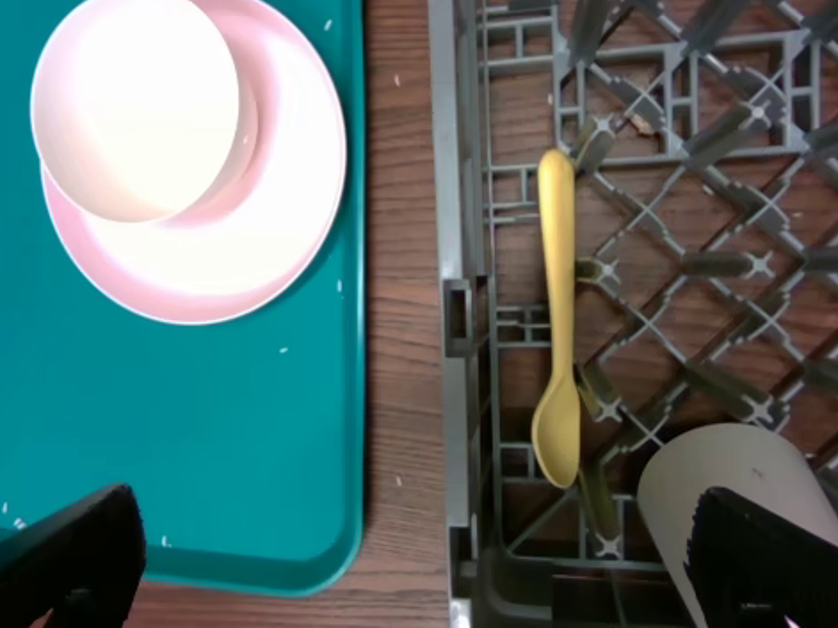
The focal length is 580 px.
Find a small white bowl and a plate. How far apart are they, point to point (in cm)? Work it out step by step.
Small white bowl: pixel (145, 109), depth ≈ 33.8 cm
Plate: pixel (193, 269), depth ≈ 34.0 cm
Gap in the image plane ≈ 9.8 cm
Depth gap = 34.0 − 33.8 = 0.2 cm
Total distance = √(gap in the image plane² + depth gap²) = √(9.8² + 0.2²) = 9.8 cm
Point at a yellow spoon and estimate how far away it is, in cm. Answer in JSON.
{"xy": [555, 424], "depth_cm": 26.3}
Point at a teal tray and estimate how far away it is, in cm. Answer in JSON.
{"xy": [82, 397], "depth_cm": 36.5}
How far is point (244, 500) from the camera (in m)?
0.348
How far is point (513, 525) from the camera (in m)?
0.307
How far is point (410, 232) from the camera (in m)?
0.317
